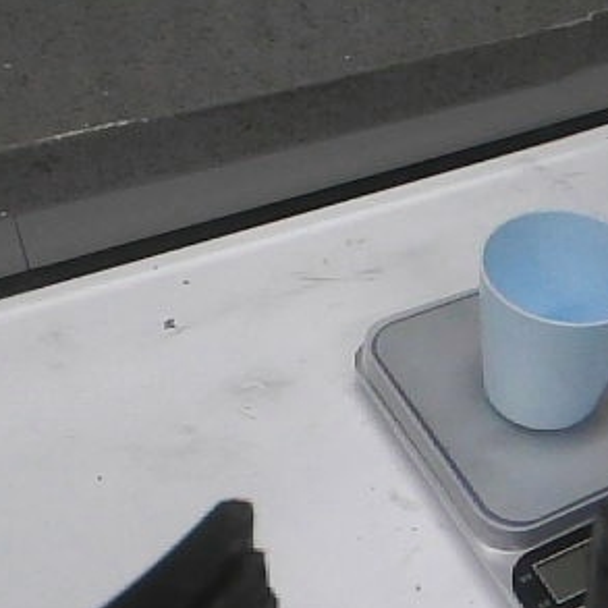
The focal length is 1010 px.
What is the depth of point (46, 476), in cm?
49.0
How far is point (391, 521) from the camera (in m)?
0.48
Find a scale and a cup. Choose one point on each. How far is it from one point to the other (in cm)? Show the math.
Scale: at (519, 490), depth: about 45.4 cm
Cup: at (567, 279), depth: about 47.8 cm
Offset in the image plane: about 9.9 cm
Depth offset = 47.8 - 45.4 = 2.4 cm
Distance = sqrt(offset in the image plane^2 + depth offset^2) = sqrt(9.9^2 + 2.4^2) = 10.2 cm
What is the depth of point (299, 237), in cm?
62.6
